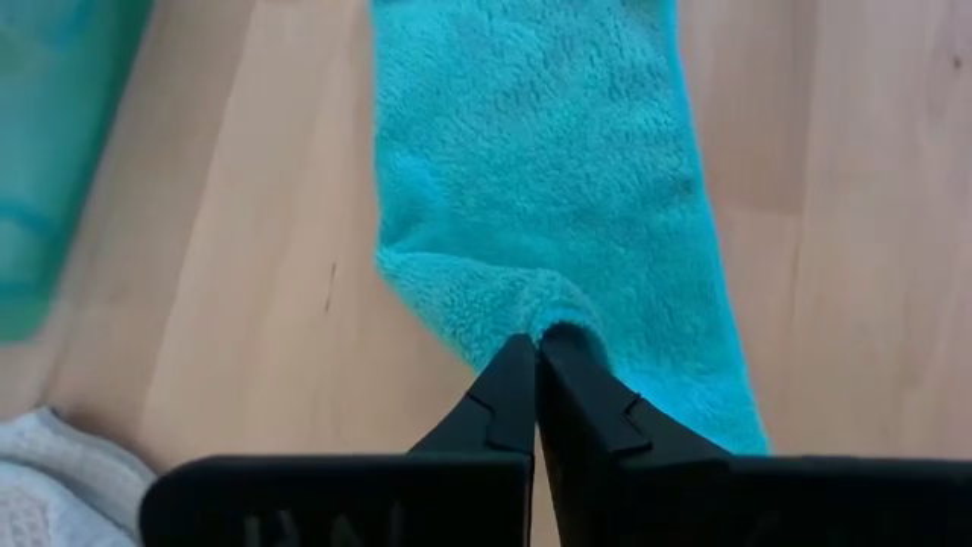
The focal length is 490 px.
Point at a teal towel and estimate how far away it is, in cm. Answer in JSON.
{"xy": [549, 228], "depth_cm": 22.3}
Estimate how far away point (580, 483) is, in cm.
7.2
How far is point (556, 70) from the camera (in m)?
0.234
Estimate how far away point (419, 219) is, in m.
0.224
